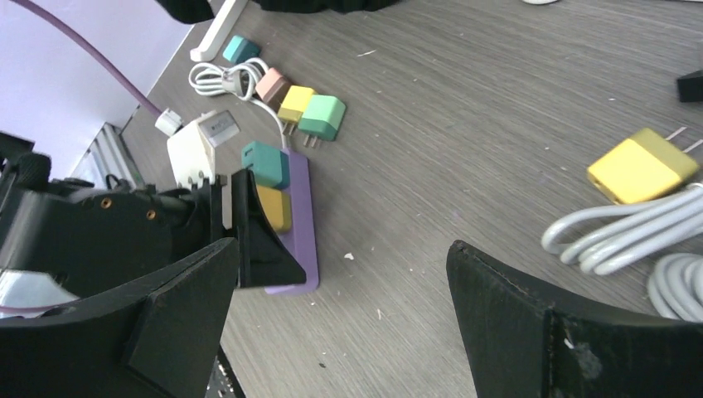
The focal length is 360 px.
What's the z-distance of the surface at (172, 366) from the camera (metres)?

0.096

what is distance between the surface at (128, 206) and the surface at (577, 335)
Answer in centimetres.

19.7

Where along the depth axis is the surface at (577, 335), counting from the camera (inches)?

2.5

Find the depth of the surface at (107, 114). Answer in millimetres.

771

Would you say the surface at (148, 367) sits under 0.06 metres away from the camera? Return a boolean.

False

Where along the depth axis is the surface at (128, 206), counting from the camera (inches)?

7.2

